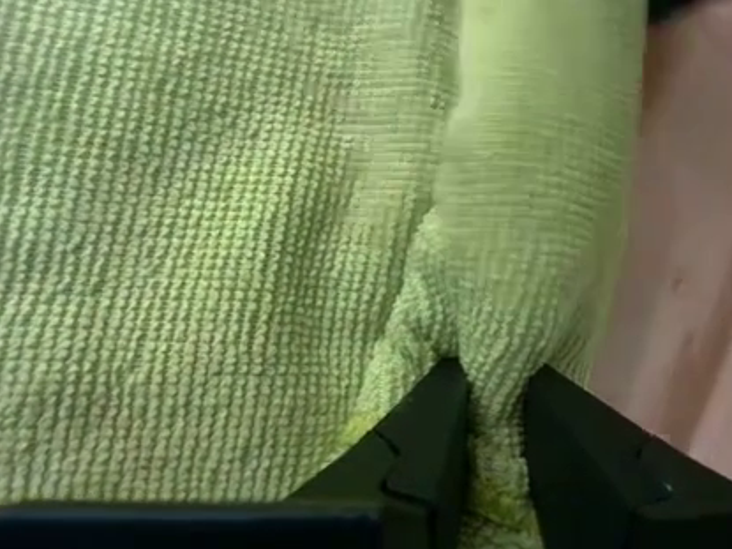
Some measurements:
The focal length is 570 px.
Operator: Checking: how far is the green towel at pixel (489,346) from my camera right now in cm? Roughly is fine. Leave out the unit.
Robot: 9
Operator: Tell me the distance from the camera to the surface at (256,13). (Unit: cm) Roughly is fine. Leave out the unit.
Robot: 12
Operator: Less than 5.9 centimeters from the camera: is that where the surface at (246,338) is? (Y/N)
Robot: N
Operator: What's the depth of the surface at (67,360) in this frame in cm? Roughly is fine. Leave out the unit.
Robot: 10
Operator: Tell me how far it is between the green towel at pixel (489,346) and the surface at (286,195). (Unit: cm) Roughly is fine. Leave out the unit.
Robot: 5
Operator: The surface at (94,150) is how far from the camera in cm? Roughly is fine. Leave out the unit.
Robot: 11
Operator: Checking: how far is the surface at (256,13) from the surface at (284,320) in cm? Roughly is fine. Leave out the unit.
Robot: 6
